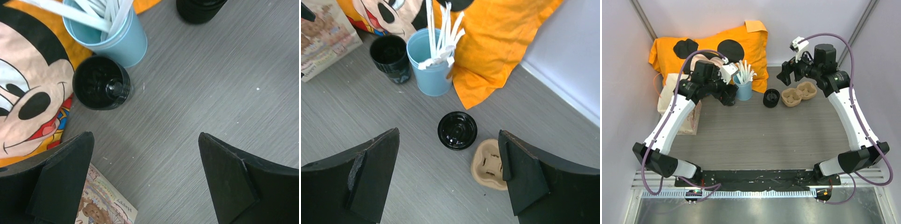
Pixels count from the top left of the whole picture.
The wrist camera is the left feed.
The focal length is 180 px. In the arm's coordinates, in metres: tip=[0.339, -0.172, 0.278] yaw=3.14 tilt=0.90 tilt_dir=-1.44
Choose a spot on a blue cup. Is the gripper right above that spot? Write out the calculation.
Blue cup: at (119, 40)
Spot straight below the gripper: (166, 122)
Gap right in the image ≈ -0.061 m
Gap up in the image ≈ 0.131 m
Image right, in the arm's axes = (cos(yaw), sin(yaw)) = (cos(3.14), sin(3.14)) = (-1.000, 0.002)
Image up, in the arm's axes = (-sin(yaw), cos(yaw)) = (-0.002, -1.000)
Move = gap right × image right + gap up × image up = -0.061 × (-1.000, 0.002) + 0.131 × (-0.002, -1.000) = (0.061, -0.131) m
New position = tip + move = (0.339, -0.172) + (0.061, -0.131) = (0.400, -0.303) m
Distance to move = √(0.061² + (-0.131)²) = 0.145 m
Lined up (within 0.02 m)? 0.145 ≥ 0.02, so no
